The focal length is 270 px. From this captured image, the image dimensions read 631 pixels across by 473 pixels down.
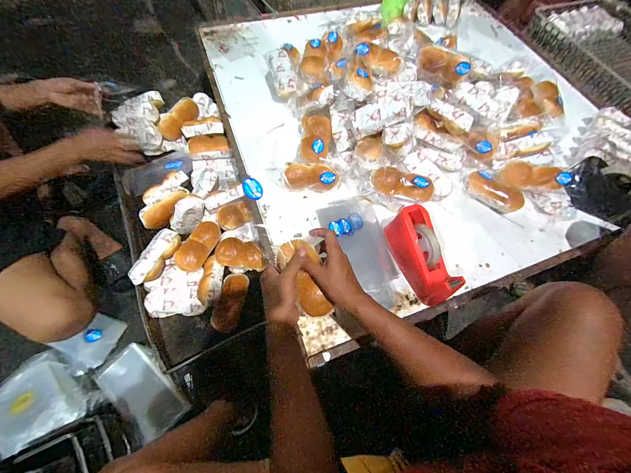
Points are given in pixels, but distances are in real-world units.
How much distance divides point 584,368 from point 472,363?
20.2cm

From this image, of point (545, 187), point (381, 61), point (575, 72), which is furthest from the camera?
point (575, 72)

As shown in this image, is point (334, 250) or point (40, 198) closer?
point (334, 250)

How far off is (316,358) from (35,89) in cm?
94.2

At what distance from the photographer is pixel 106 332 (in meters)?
0.81

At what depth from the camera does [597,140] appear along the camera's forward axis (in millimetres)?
811

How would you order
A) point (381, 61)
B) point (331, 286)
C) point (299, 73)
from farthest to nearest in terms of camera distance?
point (299, 73) → point (381, 61) → point (331, 286)

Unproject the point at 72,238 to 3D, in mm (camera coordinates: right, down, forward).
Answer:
(-678, 7, 757)

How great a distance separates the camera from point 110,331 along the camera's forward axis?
31.98 inches

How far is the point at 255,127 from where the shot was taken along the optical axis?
2.630 ft

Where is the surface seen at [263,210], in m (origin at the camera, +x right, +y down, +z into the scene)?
(-0.128, -0.066, 0.674)

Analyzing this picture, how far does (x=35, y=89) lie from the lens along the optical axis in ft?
2.23

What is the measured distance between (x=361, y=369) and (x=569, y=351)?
1.111 feet

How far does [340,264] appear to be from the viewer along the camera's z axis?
443 mm

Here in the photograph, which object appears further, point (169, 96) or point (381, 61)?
point (169, 96)

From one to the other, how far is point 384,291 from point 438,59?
670 mm

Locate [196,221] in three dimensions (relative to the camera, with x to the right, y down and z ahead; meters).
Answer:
(-0.327, -0.042, 0.749)

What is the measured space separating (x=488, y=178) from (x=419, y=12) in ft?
2.79

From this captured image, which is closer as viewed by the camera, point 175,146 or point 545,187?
point 545,187

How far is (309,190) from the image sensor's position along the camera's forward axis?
70.1 cm

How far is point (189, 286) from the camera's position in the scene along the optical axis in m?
0.69

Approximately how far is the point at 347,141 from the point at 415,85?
20.0 cm

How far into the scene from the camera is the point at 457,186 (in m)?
0.71
